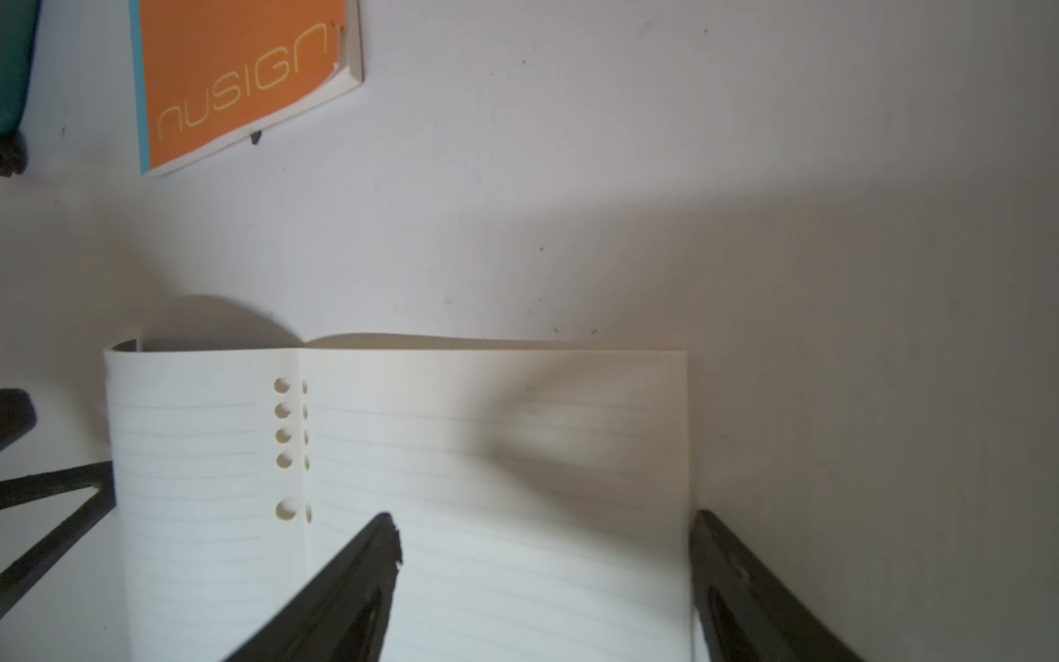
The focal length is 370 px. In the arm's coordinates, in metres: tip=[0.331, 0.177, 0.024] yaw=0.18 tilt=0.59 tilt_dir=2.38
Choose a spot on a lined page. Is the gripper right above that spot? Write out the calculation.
Lined page: at (520, 456)
Spot straight below the gripper: (556, 507)
Gap right in the picture ~ -0.012 m
Gap up in the picture ~ 0.013 m
Picture right, in the arm's axes = (cos(yaw), sin(yaw)) = (cos(0.18), sin(0.18)) = (0.984, 0.179)
Picture up, in the arm's axes = (-sin(yaw), cos(yaw)) = (-0.179, 0.984)
Move = gap right * picture right + gap up * picture up = -0.012 * (0.984, 0.179) + 0.013 * (-0.179, 0.984) = (-0.014, 0.011) m
Goal = tip + move = (0.331, 0.177) + (-0.014, 0.011) = (0.317, 0.188) m
Length of the move = sqrt((-0.014)**2 + 0.011**2) = 0.018 m
Lined up (within 0.02 m)? 0.018 < 0.02, so yes
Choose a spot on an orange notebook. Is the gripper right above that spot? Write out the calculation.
Orange notebook: at (233, 63)
Spot straight below the gripper: (556, 507)
Gap right in the picture ~ -0.143 m
Gap up in the picture ~ 0.155 m
Picture right, in the arm's axes = (cos(yaw), sin(yaw)) = (cos(0.18), sin(0.18)) = (0.984, 0.179)
Picture up, in the arm's axes = (-sin(yaw), cos(yaw)) = (-0.179, 0.984)
Move = gap right * picture right + gap up * picture up = -0.143 * (0.984, 0.179) + 0.155 * (-0.179, 0.984) = (-0.168, 0.127) m
Goal = tip + move = (0.331, 0.177) + (-0.168, 0.127) = (0.163, 0.304) m
Length of the move = sqrt((-0.168)**2 + 0.127**2) = 0.211 m
Lined up (within 0.02 m)? 0.211 >= 0.02, so no
